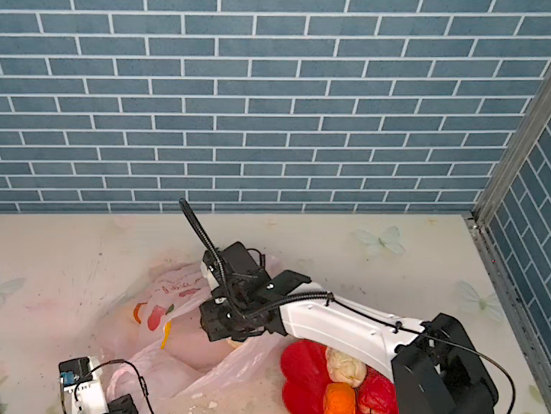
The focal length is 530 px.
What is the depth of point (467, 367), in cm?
55.8
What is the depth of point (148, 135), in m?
1.099
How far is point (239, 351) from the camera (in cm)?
81.8
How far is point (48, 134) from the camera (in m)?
1.096
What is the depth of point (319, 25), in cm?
92.7
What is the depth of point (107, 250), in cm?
117.2
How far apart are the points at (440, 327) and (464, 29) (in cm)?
63.9
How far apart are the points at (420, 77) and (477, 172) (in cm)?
30.5
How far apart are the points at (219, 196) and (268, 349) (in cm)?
49.0
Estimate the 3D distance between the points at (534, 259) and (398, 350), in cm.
72.3
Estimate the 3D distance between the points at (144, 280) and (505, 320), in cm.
74.0
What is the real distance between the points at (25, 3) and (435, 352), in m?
0.835
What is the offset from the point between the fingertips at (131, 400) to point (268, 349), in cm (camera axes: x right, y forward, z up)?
20.5, 8.3, 6.0
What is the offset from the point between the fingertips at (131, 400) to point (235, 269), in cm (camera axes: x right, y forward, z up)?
14.8, -0.4, 18.7
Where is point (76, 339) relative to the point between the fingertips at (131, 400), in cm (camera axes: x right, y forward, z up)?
-14.7, 26.9, 4.9
